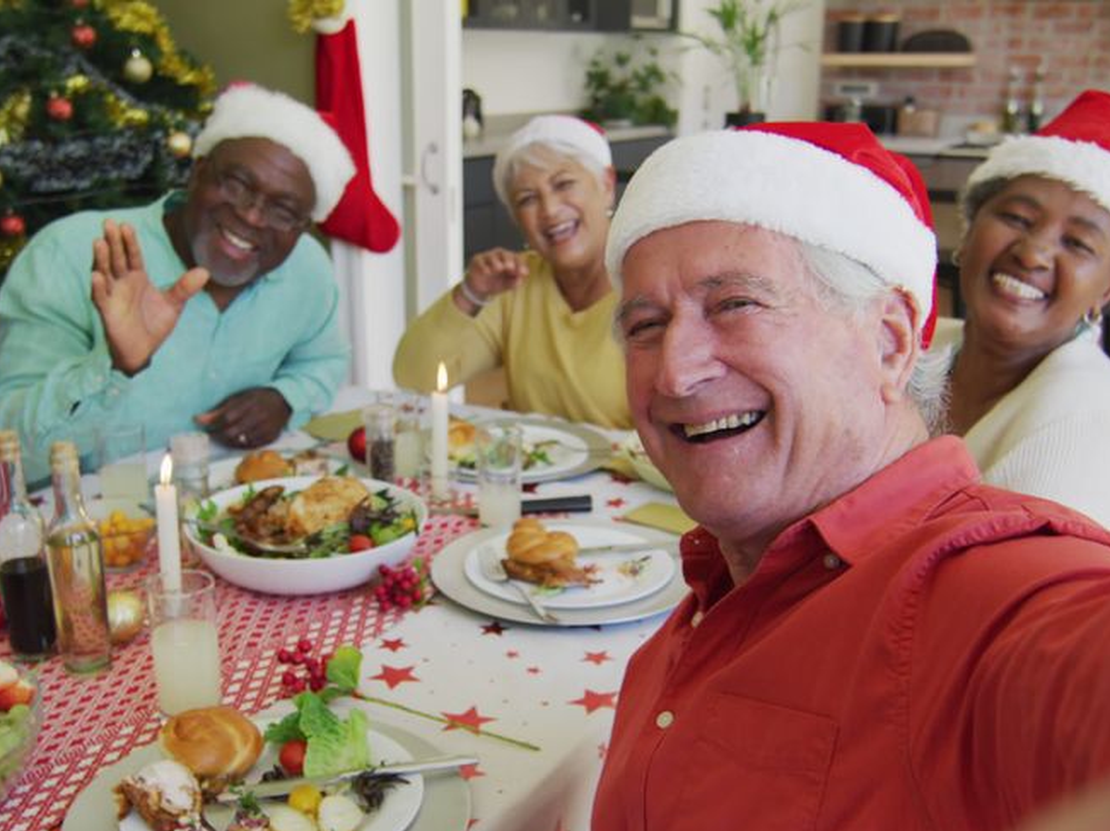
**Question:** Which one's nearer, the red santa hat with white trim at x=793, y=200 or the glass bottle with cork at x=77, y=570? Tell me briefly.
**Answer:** The red santa hat with white trim sits closer.

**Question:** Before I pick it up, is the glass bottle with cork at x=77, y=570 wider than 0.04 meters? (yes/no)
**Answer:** Yes.

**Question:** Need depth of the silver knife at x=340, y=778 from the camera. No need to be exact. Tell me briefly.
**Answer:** The silver knife at x=340, y=778 sits about 1.15 meters away.

